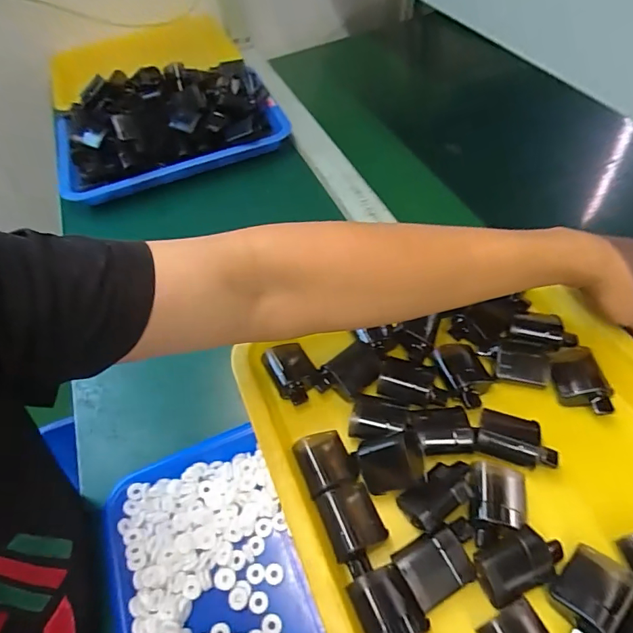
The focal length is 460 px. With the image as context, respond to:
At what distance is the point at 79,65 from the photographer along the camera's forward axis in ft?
3.130

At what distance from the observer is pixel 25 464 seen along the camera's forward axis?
29.5 centimetres

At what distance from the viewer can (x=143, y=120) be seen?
62.8 cm

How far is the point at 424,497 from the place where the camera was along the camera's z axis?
1.035 feet

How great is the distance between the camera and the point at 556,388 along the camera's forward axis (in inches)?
14.64

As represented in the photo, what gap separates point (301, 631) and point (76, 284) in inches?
10.55

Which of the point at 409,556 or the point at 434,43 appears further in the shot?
the point at 434,43

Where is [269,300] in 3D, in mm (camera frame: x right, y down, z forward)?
(-30, -10, 294)

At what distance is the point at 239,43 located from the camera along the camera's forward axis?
0.937 meters

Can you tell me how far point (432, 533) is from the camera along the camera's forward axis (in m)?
0.294

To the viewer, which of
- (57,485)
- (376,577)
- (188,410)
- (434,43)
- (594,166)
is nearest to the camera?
(376,577)

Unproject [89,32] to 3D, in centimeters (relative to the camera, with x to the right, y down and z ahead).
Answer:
(-43.5, -54.3, 88.5)

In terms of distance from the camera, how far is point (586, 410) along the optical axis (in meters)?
0.363

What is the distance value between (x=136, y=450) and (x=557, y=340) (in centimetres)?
38.6

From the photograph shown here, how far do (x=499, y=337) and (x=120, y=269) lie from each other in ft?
1.003

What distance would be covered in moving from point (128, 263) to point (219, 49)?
83.5cm

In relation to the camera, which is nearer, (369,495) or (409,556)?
(409,556)

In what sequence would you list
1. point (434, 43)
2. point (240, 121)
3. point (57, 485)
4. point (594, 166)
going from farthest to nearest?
point (434, 43) → point (240, 121) → point (594, 166) → point (57, 485)

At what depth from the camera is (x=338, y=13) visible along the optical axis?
1.046 meters

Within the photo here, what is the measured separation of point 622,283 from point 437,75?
77.9 cm

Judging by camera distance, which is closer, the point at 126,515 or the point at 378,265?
the point at 378,265

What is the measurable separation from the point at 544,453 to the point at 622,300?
0.128 metres

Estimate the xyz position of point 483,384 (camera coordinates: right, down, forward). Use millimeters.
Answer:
(136, 55, 378)
